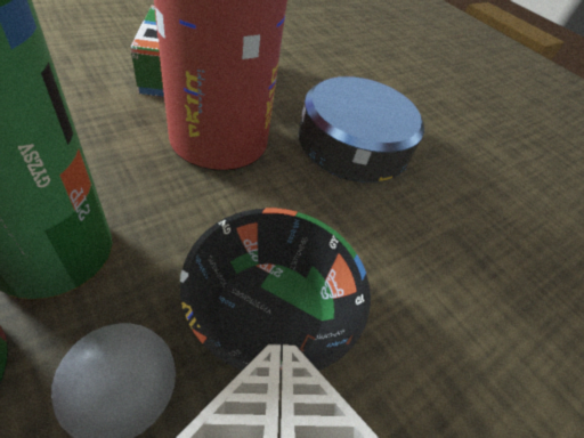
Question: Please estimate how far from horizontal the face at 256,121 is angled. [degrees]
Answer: Approx. 90 degrees.

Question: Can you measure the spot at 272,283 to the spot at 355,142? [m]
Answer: Approx. 0.10 m.

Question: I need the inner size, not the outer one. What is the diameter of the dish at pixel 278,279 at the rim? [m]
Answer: Approx. 0.08 m.

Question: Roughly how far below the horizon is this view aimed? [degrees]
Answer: Approx. 49 degrees.

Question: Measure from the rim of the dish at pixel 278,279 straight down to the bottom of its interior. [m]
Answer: Approx. 0.03 m.

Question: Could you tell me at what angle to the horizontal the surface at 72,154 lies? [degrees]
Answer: Approx. 90 degrees.

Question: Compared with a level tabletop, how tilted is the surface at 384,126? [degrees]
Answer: Approx. 0 degrees.

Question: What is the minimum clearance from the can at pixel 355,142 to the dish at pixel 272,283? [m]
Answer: Approx. 0.07 m.

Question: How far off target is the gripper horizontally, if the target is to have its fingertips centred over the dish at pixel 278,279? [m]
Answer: Approx. 0.04 m.

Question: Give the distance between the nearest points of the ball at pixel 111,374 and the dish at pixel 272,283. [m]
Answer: Approx. 0.01 m.

